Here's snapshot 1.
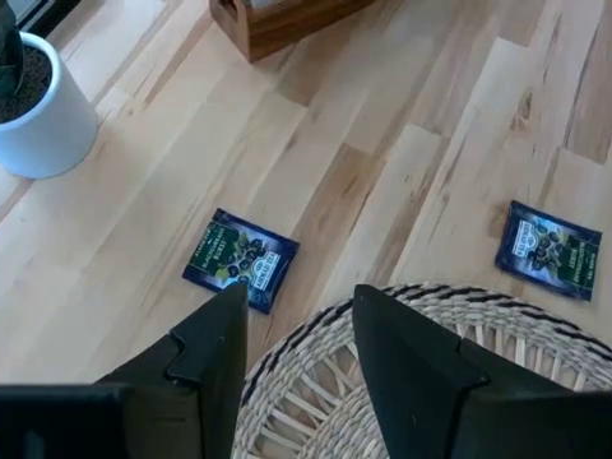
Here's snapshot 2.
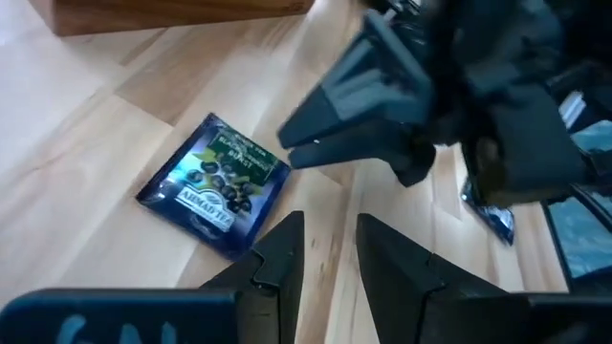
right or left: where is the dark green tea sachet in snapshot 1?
Right.

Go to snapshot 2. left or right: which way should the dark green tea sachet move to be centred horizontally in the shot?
Right.

